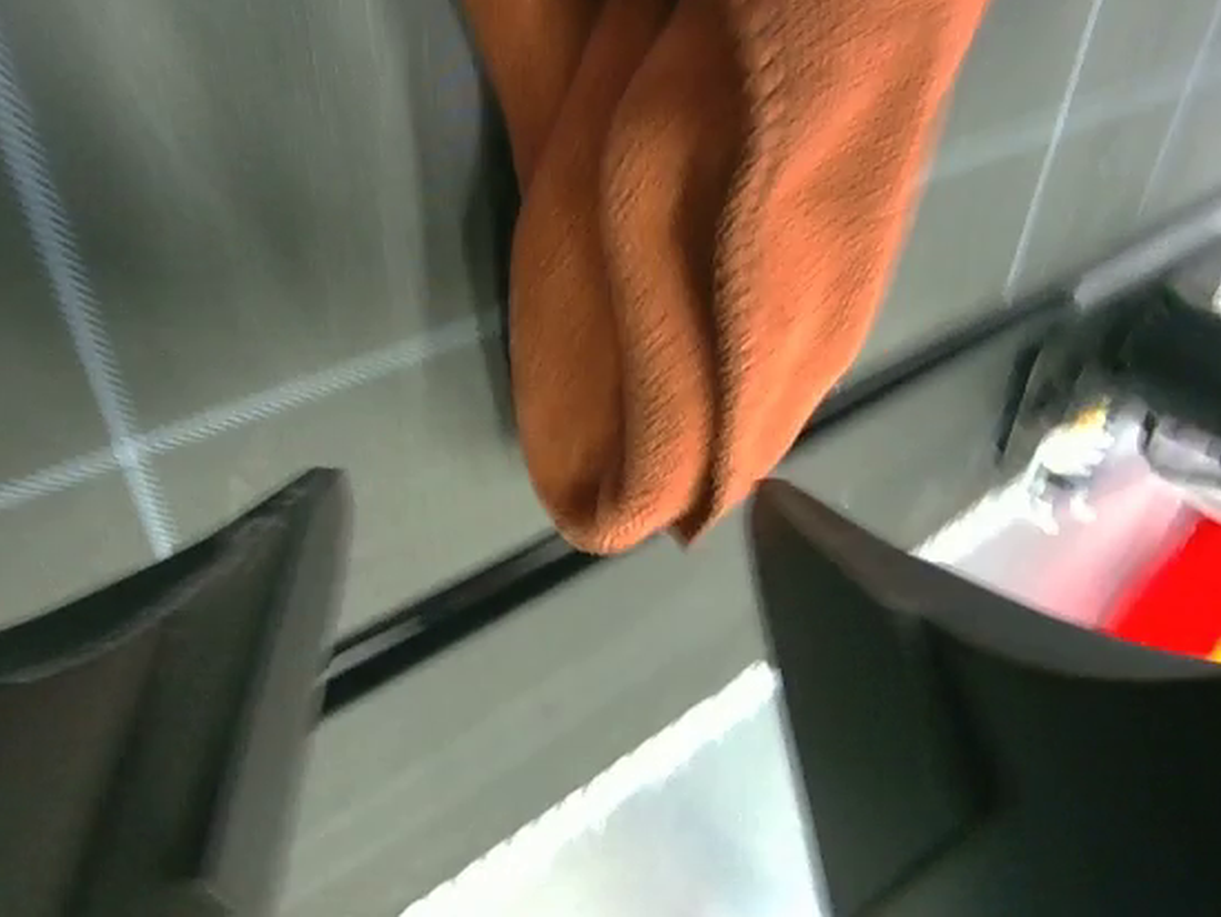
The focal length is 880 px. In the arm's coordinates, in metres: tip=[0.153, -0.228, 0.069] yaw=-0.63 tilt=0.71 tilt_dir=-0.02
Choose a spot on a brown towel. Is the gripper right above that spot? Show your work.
Brown towel: at (724, 38)
Where the gripper would land: (401, 375)
Error right in the picture: about 0.031 m
Error up in the picture: about 0.072 m
Picture right, in the arm's axes = (cos(yaw), sin(yaw)) = (cos(-0.63), sin(-0.63)) = (0.808, -0.589)
Picture up, in the arm's axes = (-sin(yaw), cos(yaw)) = (0.589, 0.808)
Move = error right * picture right + error up * picture up = 0.031 * (0.808, -0.589) + 0.072 * (0.589, 0.808) = (0.067, 0.040) m
Goal = tip + move = (0.153, -0.228) + (0.067, 0.040) = (0.220, -0.188) m
Distance to move = sqrt(0.067^2 + 0.040^2) = 0.078 m
Lined up (within 0.02 m)? 0.078 >= 0.02, so no
